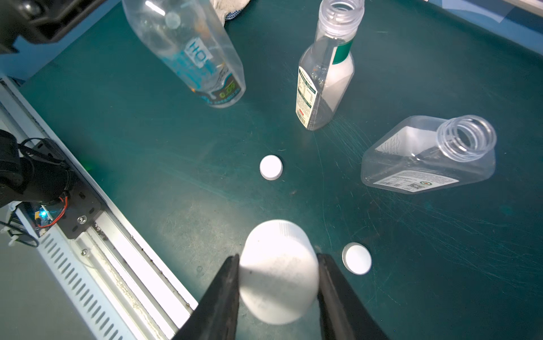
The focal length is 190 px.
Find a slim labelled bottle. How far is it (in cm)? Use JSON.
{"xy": [326, 74], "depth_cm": 23.3}
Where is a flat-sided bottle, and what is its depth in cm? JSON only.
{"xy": [426, 158], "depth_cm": 19.9}
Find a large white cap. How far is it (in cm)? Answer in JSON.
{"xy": [279, 271], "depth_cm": 8.1}
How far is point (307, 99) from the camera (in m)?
0.280
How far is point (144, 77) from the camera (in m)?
0.410
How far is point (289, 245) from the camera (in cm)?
8.3
